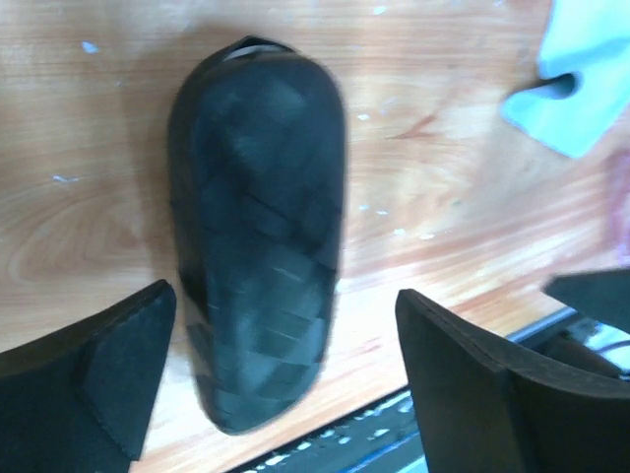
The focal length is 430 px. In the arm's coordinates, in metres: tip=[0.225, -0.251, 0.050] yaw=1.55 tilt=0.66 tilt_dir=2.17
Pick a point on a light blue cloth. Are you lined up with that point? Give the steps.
Light blue cloth: at (608, 34)
Spot straight below the gripper: (283, 292)
Gap right in the picture: about 0.233 m
Gap up in the picture: about 0.078 m
Picture right, in the arm's axes = (cos(yaw), sin(yaw)) = (cos(1.55), sin(1.55)) = (0.021, 1.000)
Picture up, in the arm's axes = (-sin(yaw), cos(yaw)) = (-1.000, 0.021)
Move = gap right * picture right + gap up * picture up = 0.233 * (0.021, 1.000) + 0.078 * (-1.000, 0.021) = (-0.073, 0.235) m
Target = tip + move = (0.225, -0.251) + (-0.073, 0.235) = (0.152, -0.016) m
Length of the move = sqrt((-0.073)^2 + 0.235^2) = 0.246 m
Lined up (within 0.02 m)? 0.246 >= 0.02, so no
